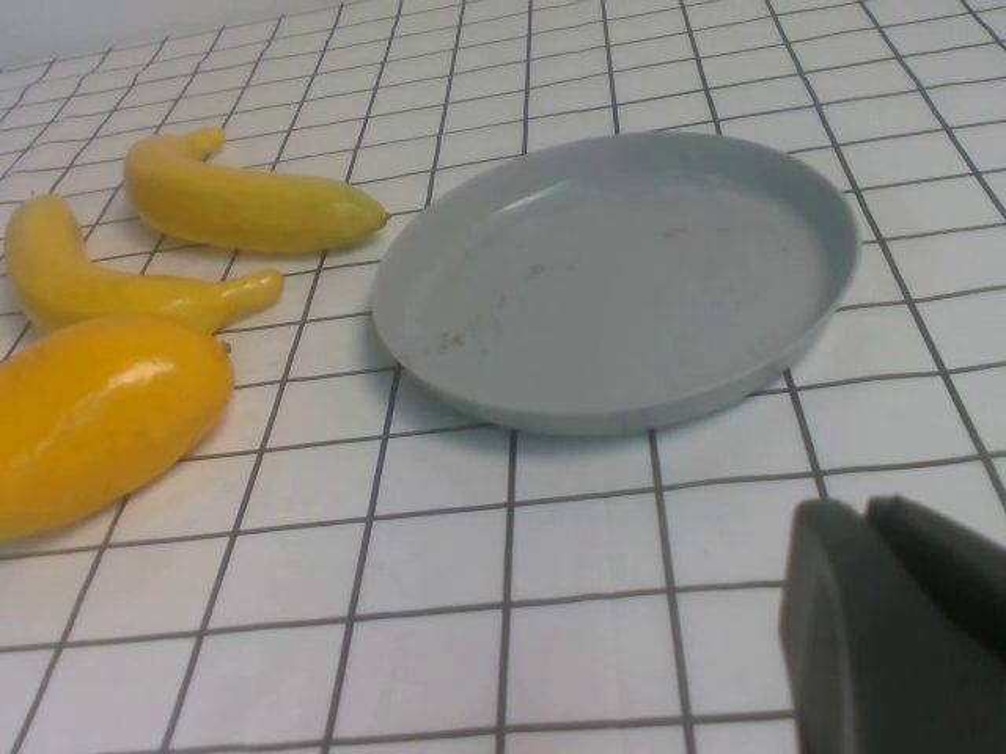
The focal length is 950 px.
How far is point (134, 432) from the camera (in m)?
0.331
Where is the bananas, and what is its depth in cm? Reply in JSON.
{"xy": [238, 197], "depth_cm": 44.8}
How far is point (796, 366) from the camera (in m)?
0.336
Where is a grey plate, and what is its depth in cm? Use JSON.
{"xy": [629, 281], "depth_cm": 38.7}
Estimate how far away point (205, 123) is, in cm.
60.7
